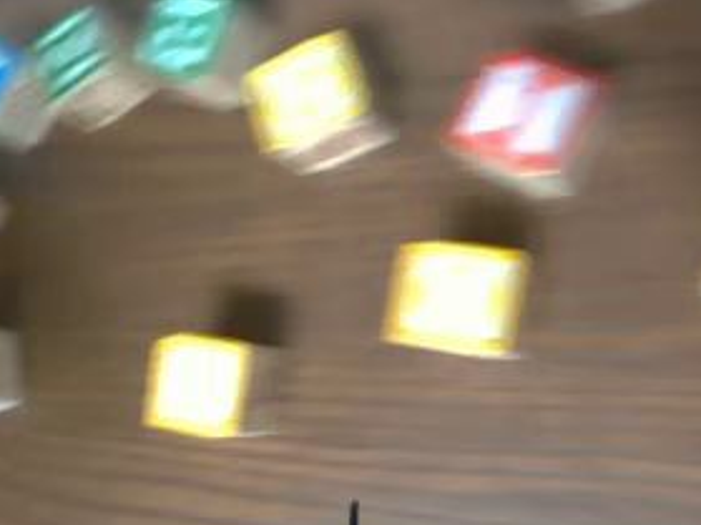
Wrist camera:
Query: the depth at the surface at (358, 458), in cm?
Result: approximately 26.8 cm
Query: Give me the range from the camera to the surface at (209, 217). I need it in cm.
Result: approximately 30.4 cm
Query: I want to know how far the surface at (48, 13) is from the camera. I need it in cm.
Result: approximately 35.1 cm
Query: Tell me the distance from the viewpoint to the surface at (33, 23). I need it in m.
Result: approximately 0.353 m
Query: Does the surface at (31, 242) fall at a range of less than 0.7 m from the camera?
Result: yes
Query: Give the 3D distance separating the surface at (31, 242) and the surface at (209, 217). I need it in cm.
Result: approximately 8.6 cm
